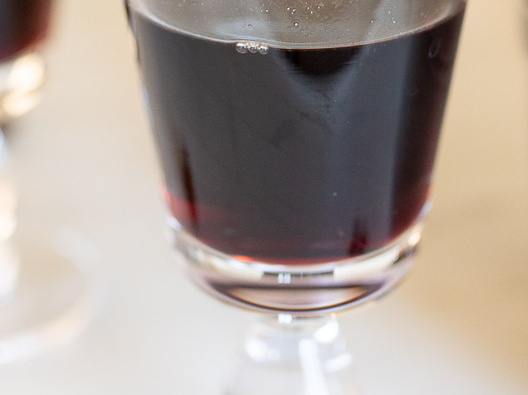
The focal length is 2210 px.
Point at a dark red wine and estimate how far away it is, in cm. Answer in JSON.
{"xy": [300, 127], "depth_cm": 41.5}
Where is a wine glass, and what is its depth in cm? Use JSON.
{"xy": [296, 181], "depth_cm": 42.0}
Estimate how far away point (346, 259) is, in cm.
43.2
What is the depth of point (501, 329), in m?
0.524
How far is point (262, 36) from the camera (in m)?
0.407
